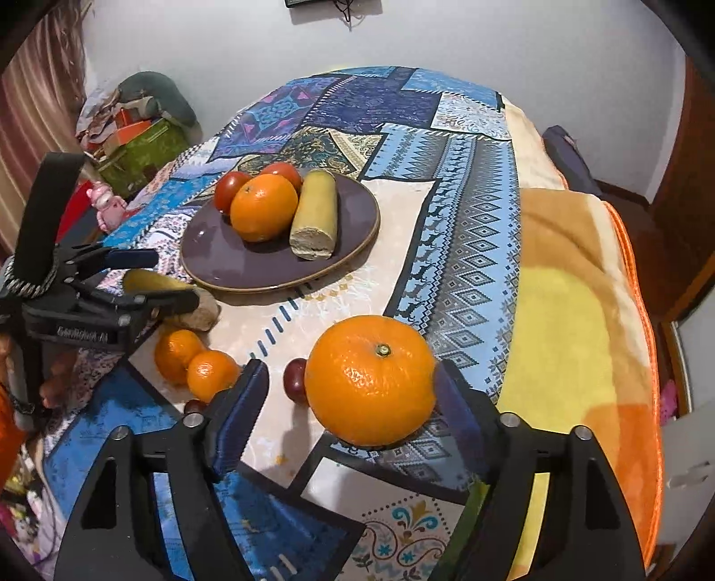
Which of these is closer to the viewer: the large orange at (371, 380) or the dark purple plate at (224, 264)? It's the large orange.
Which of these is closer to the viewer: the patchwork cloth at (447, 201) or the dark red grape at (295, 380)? It's the dark red grape.
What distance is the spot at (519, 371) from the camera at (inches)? The spot at (519, 371) sits about 5.4 in away.
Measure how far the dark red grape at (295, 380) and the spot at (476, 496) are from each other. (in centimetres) I'd say 12.0 cm.
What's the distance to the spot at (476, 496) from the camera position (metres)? Approximately 0.105 m.
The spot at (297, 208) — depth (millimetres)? It's 228 mm away.
